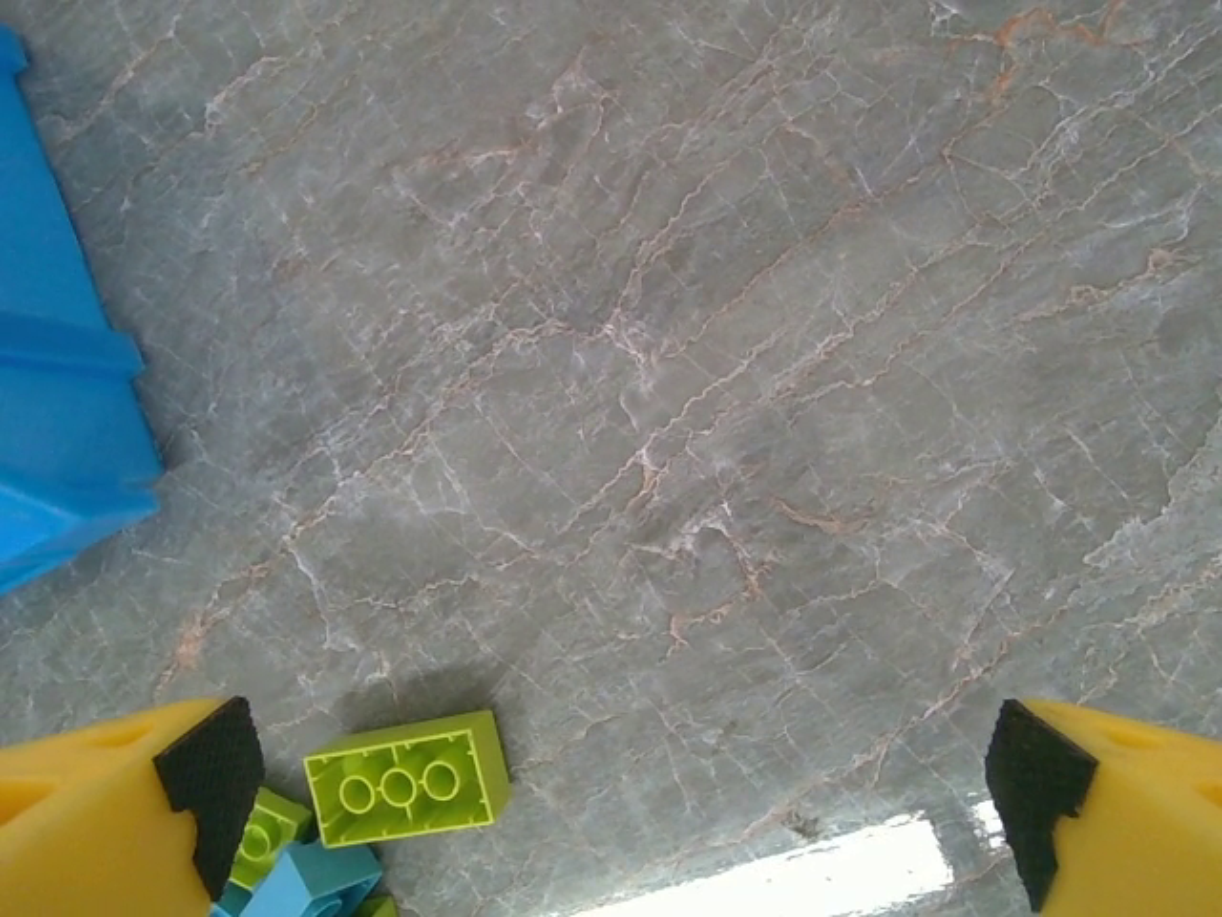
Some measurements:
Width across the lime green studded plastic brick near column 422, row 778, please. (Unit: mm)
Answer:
Probably around 35 mm.
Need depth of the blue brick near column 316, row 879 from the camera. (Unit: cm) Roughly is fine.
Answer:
Maybe 25 cm.
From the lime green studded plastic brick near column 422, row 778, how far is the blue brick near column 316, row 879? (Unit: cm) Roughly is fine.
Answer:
Around 5 cm.
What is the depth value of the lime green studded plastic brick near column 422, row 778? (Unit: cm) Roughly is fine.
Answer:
25 cm or so.
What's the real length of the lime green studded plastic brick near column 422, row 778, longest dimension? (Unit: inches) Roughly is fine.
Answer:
Looks like 3 in.
